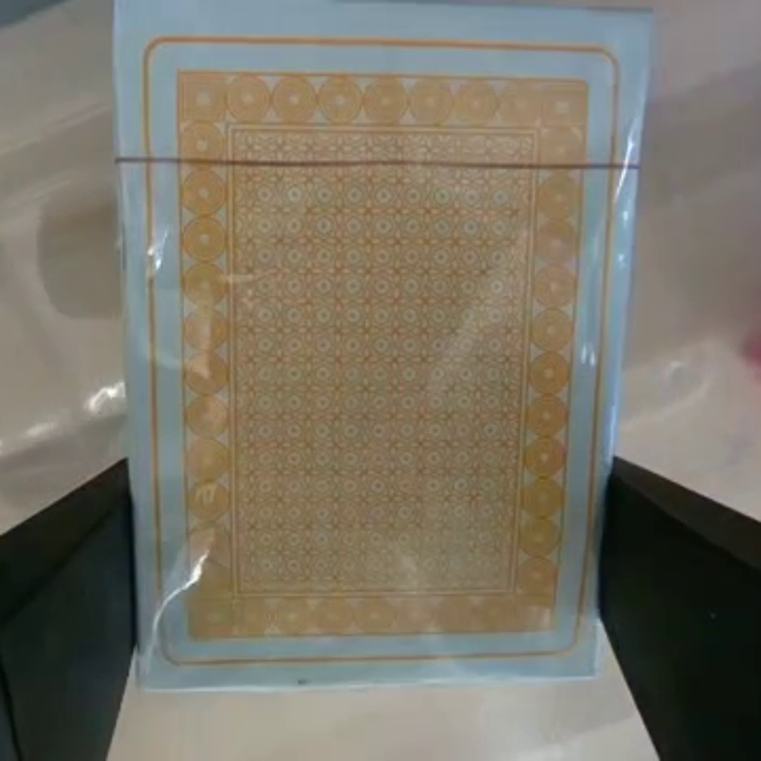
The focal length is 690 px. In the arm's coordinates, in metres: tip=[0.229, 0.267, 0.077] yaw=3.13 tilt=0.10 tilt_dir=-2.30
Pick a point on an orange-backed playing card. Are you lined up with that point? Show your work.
Orange-backed playing card: at (377, 337)
Where the gripper would land: (377, 492)
Gap right in the picture ≈ -0.002 m
Gap up in the picture ≈ 0.028 m
Picture right, in the arm's axes = (cos(yaw), sin(yaw)) = (cos(3.13), sin(3.13)) = (-1.000, 0.012)
Picture up, in the arm's axes = (-sin(yaw), cos(yaw)) = (-0.012, -1.000)
Move = gap right × picture right + gap up × picture up = -0.002 × (-1.000, 0.012) + 0.028 × (-0.012, -1.000) = (0.002, -0.028) m
New position = tip + move = (0.229, 0.267) + (0.002, -0.028) = (0.231, 0.239) m
Distance to move = √(0.002² + (-0.028)²) = 0.028 m
Lined up (within 0.02 m)? 0.028 ≥ 0.02, so no
